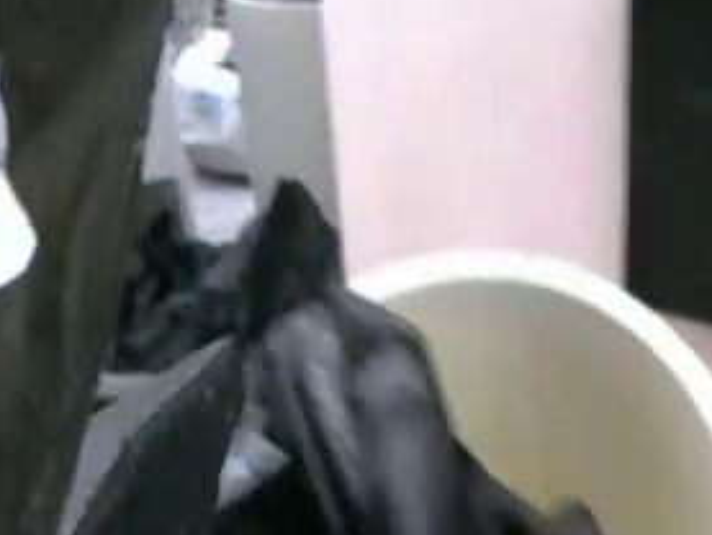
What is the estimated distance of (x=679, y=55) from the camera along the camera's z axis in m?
0.501

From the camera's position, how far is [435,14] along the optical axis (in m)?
0.732

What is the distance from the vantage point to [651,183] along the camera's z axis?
1.820 feet

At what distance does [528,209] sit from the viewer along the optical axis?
700 mm

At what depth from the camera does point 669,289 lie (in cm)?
57.4

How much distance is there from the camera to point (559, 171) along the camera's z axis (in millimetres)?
663

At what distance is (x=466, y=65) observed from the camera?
0.716 m

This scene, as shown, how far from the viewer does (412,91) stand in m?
0.776

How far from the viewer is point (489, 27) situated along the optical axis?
687 mm
